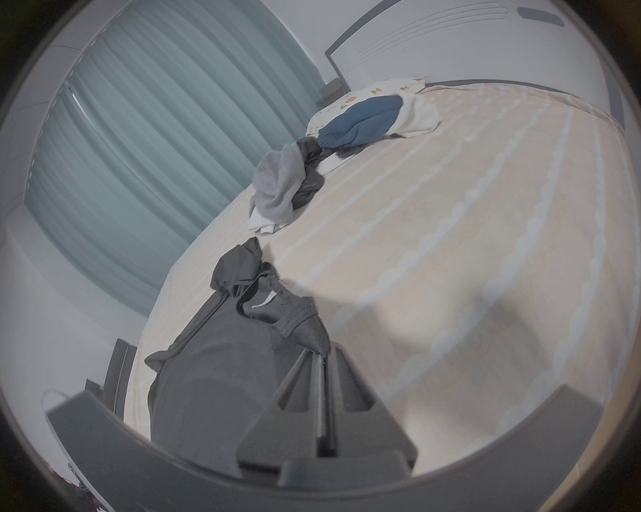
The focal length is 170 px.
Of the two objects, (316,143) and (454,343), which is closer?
(454,343)

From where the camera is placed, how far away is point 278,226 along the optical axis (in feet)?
1.162

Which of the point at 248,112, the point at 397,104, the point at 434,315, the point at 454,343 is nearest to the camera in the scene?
the point at 454,343

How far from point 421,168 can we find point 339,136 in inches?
9.66

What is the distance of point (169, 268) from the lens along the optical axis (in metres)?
1.460

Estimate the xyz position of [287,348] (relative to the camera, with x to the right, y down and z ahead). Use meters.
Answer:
(-0.033, 0.095, 0.164)

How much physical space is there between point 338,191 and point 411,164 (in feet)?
0.464

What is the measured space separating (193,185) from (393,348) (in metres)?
1.677

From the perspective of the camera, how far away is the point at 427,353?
0.346 feet

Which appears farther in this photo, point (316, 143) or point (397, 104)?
point (316, 143)

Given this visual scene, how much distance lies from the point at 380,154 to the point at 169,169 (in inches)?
63.21

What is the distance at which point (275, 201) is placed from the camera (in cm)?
31.8

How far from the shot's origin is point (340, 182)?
1.117 feet

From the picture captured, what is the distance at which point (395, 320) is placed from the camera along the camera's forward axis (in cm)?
13.5

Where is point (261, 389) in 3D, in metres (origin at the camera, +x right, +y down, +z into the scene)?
(-0.061, 0.140, 0.149)

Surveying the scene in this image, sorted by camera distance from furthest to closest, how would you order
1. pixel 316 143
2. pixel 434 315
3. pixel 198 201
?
pixel 198 201
pixel 316 143
pixel 434 315

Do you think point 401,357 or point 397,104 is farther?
point 397,104

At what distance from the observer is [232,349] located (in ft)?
0.676

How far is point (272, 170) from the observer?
35.6 centimetres

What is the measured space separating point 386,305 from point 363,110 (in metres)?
0.416

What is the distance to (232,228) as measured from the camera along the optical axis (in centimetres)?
59.9

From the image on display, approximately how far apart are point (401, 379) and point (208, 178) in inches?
64.76

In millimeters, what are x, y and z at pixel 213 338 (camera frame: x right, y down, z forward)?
(-183, 141, 254)
